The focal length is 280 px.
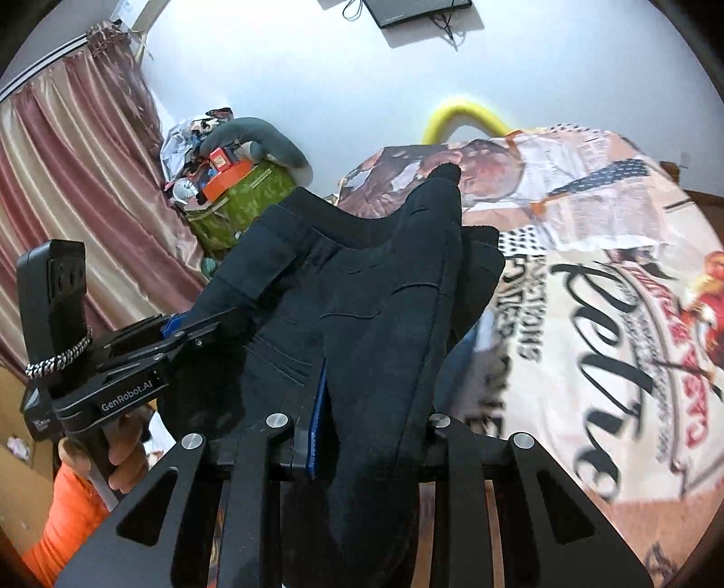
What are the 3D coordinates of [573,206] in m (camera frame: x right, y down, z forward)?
(0.327, -0.140, 0.303)

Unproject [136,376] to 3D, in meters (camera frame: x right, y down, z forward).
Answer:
(-0.113, 0.040, 0.110)

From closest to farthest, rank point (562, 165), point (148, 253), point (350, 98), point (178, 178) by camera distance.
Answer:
point (562, 165) < point (350, 98) < point (148, 253) < point (178, 178)

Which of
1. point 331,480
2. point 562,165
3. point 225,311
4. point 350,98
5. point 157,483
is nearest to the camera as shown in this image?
point 157,483

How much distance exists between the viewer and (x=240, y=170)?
1233 millimetres

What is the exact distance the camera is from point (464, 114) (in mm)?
943

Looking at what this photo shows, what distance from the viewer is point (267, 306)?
0.179 meters

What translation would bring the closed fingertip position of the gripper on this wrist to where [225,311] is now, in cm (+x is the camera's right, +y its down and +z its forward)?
(-8.7, -2.9, 4.5)

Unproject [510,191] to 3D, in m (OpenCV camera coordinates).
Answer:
(0.257, -0.178, 0.382)

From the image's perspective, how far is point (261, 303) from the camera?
179 millimetres

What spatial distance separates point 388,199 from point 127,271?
1.456 m

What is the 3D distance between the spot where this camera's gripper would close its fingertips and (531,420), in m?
0.154

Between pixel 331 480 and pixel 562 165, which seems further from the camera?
pixel 562 165

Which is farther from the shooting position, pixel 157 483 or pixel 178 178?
pixel 178 178

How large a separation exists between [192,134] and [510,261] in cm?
166.9

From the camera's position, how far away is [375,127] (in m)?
1.153

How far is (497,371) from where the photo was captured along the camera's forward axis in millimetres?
218

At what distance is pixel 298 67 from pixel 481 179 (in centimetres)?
117.2

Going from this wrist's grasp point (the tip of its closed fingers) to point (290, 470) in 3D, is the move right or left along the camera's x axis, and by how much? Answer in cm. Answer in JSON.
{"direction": "left", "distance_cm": 1.8}

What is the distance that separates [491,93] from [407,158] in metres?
0.797

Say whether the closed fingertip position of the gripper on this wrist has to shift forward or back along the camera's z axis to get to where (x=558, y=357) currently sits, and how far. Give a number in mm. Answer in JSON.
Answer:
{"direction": "forward", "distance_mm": 60}

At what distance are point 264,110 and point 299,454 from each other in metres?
1.648

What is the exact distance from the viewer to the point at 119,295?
110.4 cm

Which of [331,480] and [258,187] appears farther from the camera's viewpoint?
[258,187]

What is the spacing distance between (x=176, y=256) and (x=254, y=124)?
0.889 m

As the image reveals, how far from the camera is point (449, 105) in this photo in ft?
3.095

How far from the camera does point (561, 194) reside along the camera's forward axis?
319 mm
